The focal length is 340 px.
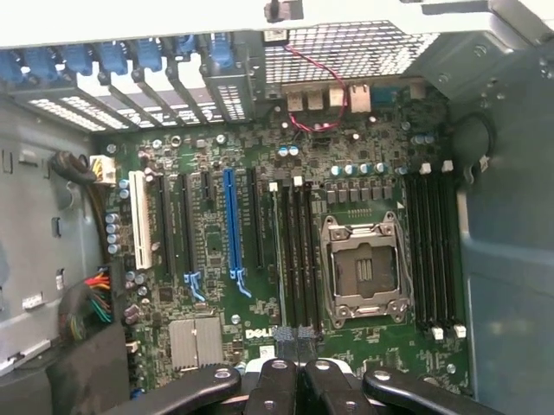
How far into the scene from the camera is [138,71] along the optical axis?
20.3cm

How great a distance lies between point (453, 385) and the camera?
12.48 inches

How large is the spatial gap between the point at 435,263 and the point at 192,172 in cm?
24.0

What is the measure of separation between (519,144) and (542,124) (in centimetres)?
2.3

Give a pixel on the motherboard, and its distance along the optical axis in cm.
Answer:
(216,286), 31.3 cm

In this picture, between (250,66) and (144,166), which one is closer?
(250,66)

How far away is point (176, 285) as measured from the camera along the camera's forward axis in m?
0.31

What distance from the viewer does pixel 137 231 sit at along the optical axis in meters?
0.30

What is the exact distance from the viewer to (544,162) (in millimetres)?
216

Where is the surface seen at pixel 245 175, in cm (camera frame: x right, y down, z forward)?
(-2.8, -3.4, 31.4)

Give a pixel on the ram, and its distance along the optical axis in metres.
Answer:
(280,251), 0.286 metres

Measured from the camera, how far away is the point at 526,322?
0.24m

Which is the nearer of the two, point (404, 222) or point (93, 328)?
point (93, 328)

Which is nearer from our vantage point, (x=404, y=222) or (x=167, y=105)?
(x=167, y=105)

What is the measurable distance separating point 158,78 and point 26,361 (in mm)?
191

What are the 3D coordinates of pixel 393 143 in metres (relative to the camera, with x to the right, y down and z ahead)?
(0.109, -0.064, 0.317)

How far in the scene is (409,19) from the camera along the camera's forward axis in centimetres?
17.9

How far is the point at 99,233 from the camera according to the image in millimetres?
309

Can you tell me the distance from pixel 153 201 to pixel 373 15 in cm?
23.4
